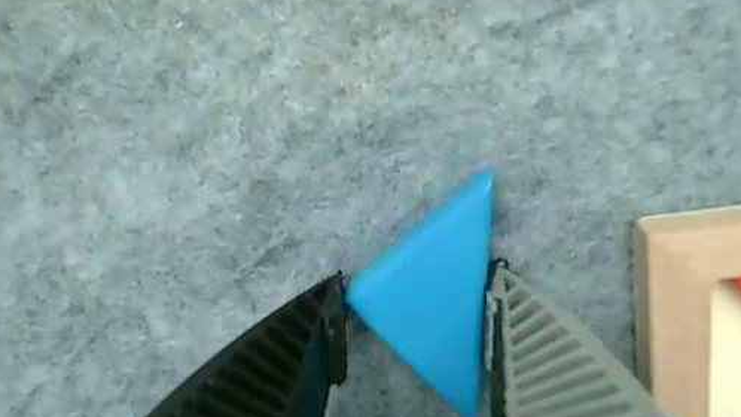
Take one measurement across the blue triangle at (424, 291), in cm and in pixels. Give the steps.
Physical span: about 2.4 cm
Edge pixels: (348, 286), (484, 296)
Apparent span = sqrt((484 - 348)^2 + (296 - 286)^2) = 136 px
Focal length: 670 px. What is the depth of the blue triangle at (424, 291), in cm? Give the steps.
Distance = focal length * physical span / apparent span = 670 * 2.4 / 136 = 11.8 cm
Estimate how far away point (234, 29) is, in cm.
11.0
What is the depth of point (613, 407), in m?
0.09
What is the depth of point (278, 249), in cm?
12.2
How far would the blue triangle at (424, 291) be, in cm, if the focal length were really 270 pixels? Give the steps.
Distance = focal length * physical span / apparent span = 270 * 2.4 / 136 = 4.8 cm
